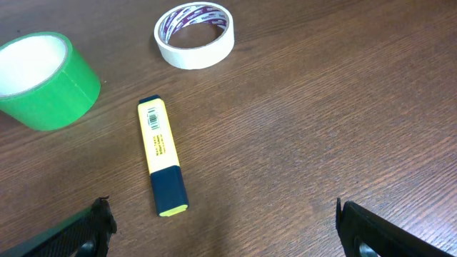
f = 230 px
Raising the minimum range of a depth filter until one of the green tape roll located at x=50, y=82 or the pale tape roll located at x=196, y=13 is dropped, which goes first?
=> the green tape roll
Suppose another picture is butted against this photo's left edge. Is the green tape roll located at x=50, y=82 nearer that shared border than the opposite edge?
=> yes
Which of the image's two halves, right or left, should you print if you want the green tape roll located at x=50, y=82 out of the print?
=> right
